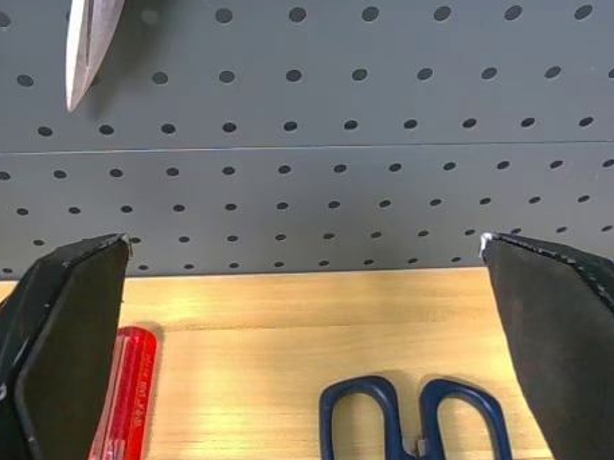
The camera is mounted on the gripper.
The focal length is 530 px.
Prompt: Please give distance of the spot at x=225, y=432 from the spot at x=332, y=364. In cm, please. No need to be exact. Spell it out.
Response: six centimetres

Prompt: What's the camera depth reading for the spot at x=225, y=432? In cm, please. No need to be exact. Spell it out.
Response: twenty-five centimetres

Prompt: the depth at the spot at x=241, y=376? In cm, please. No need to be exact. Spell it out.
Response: twenty-seven centimetres

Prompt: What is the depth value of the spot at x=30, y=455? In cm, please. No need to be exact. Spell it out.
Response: six centimetres

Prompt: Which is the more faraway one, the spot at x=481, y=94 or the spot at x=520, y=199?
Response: the spot at x=520, y=199

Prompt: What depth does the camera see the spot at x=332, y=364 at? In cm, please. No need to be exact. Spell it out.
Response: twenty-seven centimetres

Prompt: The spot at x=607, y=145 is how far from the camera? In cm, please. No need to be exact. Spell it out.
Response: twenty-six centimetres

